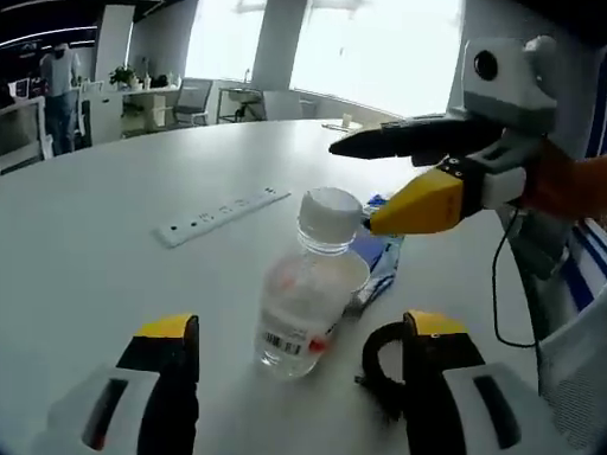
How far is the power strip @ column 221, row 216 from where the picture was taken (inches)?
15.9 in.
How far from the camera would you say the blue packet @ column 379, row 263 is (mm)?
375 mm.
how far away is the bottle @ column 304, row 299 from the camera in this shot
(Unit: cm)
13.8 cm.
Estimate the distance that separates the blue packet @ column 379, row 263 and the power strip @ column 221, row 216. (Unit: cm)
26.9 cm.
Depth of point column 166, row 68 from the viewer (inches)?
142.3 in.
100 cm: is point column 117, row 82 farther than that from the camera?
Yes.
